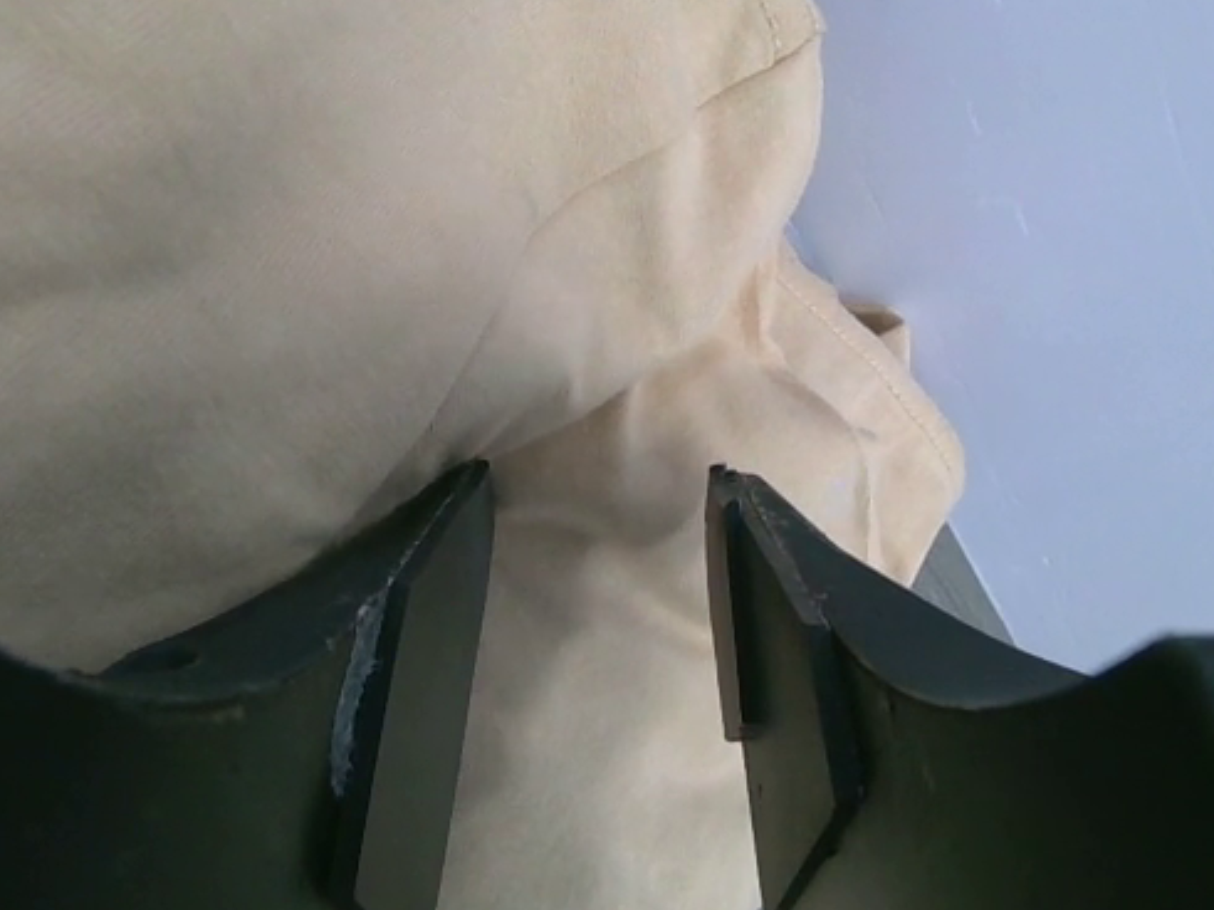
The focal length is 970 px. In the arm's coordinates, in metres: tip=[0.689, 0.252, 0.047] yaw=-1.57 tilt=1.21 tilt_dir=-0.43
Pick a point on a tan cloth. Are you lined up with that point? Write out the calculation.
Tan cloth: at (297, 149)
Where the gripper would land, going straight down: (527, 500)
Offset right in the image ≈ -0.054 m
Offset up in the image ≈ 0.041 m
Image right, in the arm's axes = (cos(yaw), sin(yaw)) = (cos(-1.57), sin(-1.57)) = (0.001, -1.000)
Image up, in the arm's axes = (-sin(yaw), cos(yaw)) = (1.000, 0.001)
Move = offset right × image right + offset up × image up = -0.054 × (0.001, -1.000) + 0.041 × (1.000, 0.001) = (0.041, 0.054) m
Target = tip + move = (0.689, 0.252) + (0.041, 0.054) = (0.730, 0.306) m
Length of the move = √(0.041² + 0.054²) = 0.068 m
Lined up (within 0.02 m)? 0.068 ≥ 0.02, so no
